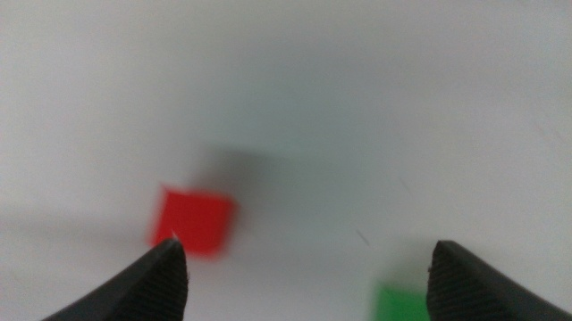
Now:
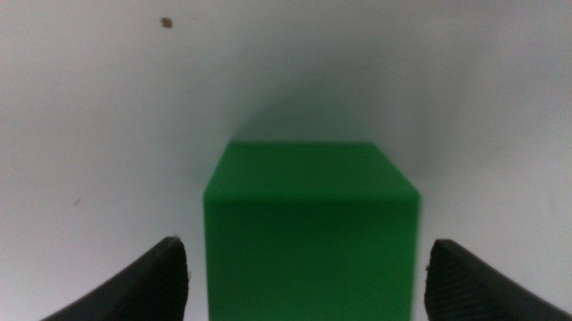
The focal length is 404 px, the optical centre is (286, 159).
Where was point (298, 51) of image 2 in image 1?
[398, 241]
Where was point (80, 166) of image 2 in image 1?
[302, 273]
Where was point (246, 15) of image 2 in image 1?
[380, 224]
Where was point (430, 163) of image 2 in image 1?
hidden
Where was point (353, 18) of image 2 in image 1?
[421, 232]
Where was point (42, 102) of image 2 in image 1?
[294, 245]
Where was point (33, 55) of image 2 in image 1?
[297, 226]
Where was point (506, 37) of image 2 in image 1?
[481, 248]
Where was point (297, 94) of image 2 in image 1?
[396, 257]
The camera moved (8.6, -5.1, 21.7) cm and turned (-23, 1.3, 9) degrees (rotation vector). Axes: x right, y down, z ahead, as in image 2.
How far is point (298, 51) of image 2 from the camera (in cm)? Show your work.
Same point in image 1: (398, 241)
Lens distortion: small
Without the rotation = (398, 241) rotated by (23, -1.3, -9) degrees = (388, 59)
Shift in x = 388 - 298 = 90 px
Pixels from centre = 388 - 286 = 102 px
Depth = (focal length * move right - pixels from centre * move ahead) / shift = (404 * 8.6 - 102 * 21.7) / 90 = (3474.4 - 2213.4) / 90 = 1261 / 90 = 14.0 cm
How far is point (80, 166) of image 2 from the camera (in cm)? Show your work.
Same point in image 1: (302, 273)
Lens distortion: small
Without the rotation = (302, 273) rotated by (23, -1.3, -9) degrees = (297, 105)
Shift in x = 297 - 80 = 217 px
Pixels from centre = 297 - 286 = 11 px
Depth = (focal length * move right - pixels from centre * move ahead) / shift = (404 * 8.6 - 11 * 21.7) / 217 = (3474.4 - 238.7) / 217 = 3235.7 / 217 = 14.9 cm
